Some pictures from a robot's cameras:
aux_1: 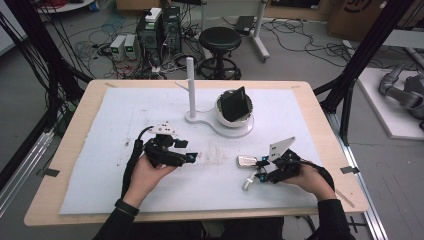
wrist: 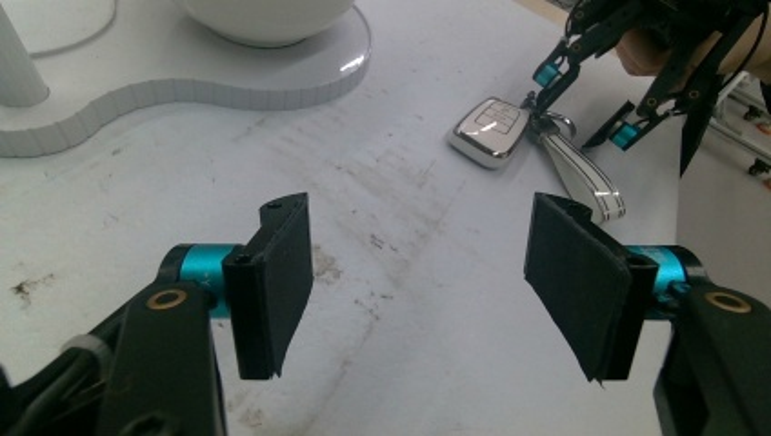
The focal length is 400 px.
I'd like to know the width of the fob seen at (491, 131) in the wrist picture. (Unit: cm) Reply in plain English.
Something like 3.8 cm.
